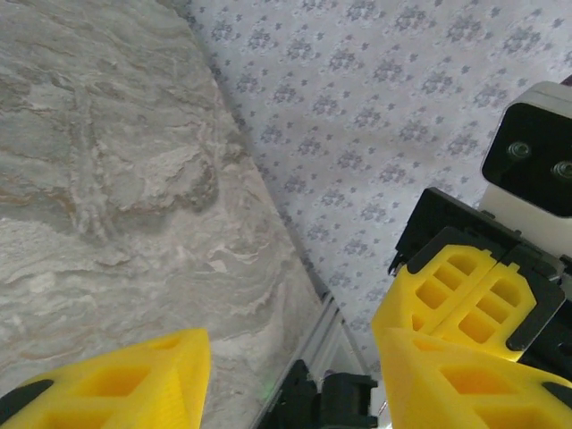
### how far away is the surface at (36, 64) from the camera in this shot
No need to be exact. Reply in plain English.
Somewhere near 38cm.

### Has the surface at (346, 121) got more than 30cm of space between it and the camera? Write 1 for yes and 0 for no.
1

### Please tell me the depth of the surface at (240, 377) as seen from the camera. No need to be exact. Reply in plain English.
It's 48cm away.

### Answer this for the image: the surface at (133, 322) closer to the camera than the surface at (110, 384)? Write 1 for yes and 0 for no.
0

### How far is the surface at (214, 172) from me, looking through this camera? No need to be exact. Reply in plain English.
The camera is 59cm from the surface at (214, 172).

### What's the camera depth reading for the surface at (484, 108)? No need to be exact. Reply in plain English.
Roughly 58cm.

